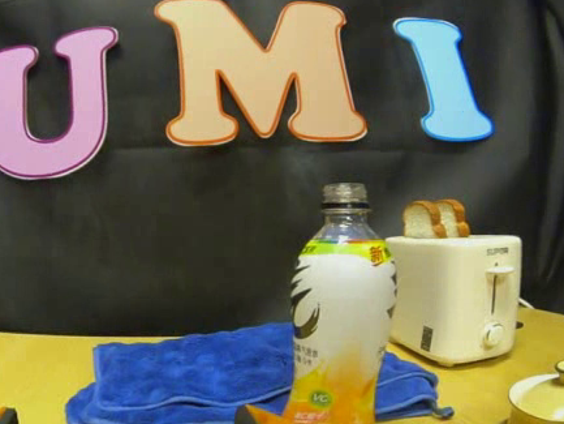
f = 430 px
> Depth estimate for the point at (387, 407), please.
approximately 32.6 centimeters
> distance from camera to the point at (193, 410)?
approximately 30.5 centimeters
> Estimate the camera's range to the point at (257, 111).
approximately 76.0 centimeters
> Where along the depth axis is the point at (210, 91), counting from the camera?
approximately 74.0 centimeters
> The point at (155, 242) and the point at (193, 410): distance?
approximately 45.9 centimeters
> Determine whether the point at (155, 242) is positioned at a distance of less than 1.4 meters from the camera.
yes
